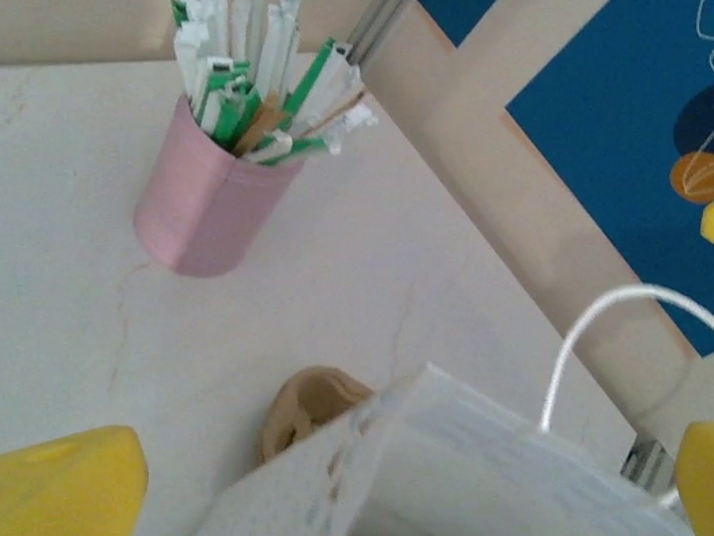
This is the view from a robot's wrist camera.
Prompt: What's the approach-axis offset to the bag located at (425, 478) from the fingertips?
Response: approximately 0.138 m

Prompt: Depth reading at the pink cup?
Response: approximately 0.401 m

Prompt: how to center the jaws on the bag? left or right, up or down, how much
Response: 0.011 m to the right, then 0.163 m down

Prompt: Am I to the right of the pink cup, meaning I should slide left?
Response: yes

